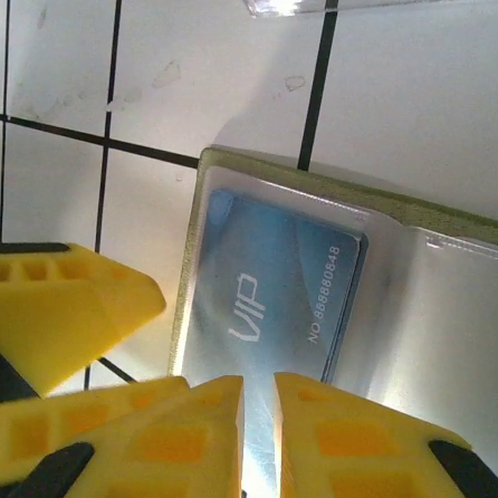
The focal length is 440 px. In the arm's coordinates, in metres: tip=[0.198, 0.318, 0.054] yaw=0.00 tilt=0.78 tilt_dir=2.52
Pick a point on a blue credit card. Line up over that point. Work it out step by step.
Blue credit card: pixel (274, 286)
Spot straight below the gripper: (333, 357)
Offset right in the picture ≈ -0.019 m
Offset up in the picture ≈ 0.018 m
Picture right, in the arm's axes = (cos(yaw), sin(yaw)) = (cos(0.00), sin(0.00)) = (1.000, 0.000)
Picture up, in the arm's axes = (-sin(yaw), cos(yaw)) = (0.000, 1.000)
Move = offset right × picture right + offset up × picture up = -0.019 × (1.000, 0.000) + 0.018 × (0.000, 1.000) = (-0.019, 0.018) m
New position = tip + move = (0.198, 0.318) + (-0.019, 0.018) = (0.179, 0.336) m
Distance to move = √((-0.019)² + 0.018²) = 0.026 m
Lined up already (within 0.02 m)? 0.026 ≥ 0.02, so no
